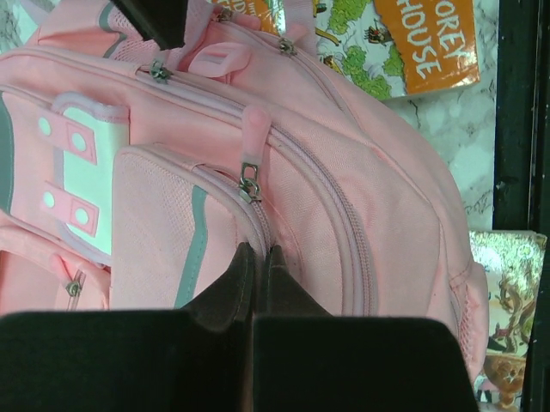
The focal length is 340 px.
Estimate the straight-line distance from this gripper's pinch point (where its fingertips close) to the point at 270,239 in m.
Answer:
0.007

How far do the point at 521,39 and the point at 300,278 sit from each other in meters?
0.277

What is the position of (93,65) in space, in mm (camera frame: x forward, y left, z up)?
(221, 122, 96)

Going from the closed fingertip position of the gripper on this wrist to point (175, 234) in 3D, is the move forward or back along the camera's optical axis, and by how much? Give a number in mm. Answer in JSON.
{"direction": "forward", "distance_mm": 21}

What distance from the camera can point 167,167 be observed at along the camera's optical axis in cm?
16.7

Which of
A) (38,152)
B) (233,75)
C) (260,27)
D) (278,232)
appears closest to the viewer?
(278,232)

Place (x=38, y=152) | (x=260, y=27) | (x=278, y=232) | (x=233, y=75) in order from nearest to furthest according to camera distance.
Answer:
1. (x=278, y=232)
2. (x=233, y=75)
3. (x=38, y=152)
4. (x=260, y=27)

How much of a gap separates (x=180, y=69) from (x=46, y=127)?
105 millimetres

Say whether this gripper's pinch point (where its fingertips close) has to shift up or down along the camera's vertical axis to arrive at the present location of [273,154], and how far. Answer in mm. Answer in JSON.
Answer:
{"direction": "up", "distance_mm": 45}

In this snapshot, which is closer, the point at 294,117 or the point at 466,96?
the point at 294,117

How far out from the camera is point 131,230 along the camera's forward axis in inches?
7.41

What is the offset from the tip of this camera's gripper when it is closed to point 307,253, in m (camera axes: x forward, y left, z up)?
(0.010, -0.020, -0.002)

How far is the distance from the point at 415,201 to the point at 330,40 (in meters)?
0.164

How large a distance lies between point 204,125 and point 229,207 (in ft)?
0.183

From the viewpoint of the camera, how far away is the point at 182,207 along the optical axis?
0.164 m

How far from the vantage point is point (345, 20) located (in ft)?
0.859

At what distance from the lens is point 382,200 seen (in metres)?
0.166

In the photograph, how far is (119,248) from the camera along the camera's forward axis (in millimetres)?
196

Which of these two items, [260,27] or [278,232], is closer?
[278,232]

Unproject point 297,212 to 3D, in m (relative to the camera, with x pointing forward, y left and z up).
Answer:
(0.159, -0.010, -0.001)

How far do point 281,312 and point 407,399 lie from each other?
5.0 centimetres

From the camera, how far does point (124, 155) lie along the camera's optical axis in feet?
0.602

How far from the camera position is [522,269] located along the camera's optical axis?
0.934ft

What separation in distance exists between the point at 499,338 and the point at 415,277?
0.643 feet

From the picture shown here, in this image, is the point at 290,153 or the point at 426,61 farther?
the point at 426,61

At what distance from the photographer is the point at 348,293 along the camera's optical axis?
157mm

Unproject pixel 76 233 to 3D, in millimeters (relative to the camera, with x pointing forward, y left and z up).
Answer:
(243, 146, -17)
